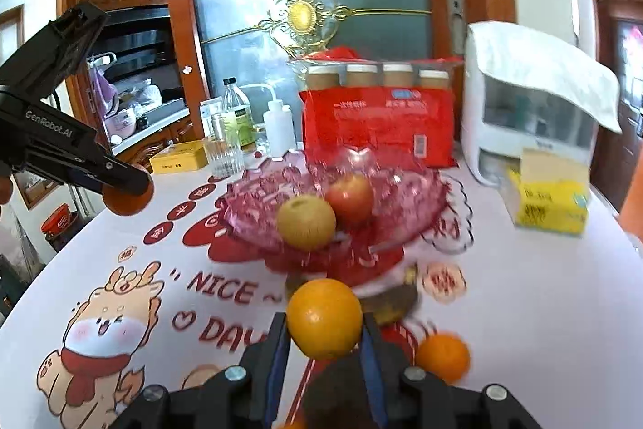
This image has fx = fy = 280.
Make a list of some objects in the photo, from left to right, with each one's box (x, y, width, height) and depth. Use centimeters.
- yellow cardboard box: [149, 140, 58, 33]; 59.0 cm
- clear drinking glass: [202, 130, 42, 48]; 52.8 cm
- pink glass fruit bowl: [222, 148, 224, 114]; 34.7 cm
- brown banana: [285, 264, 133, 62]; 23.3 cm
- red plastic package: [300, 59, 156, 109]; 43.1 cm
- red apple: [325, 174, 49, 53]; 33.1 cm

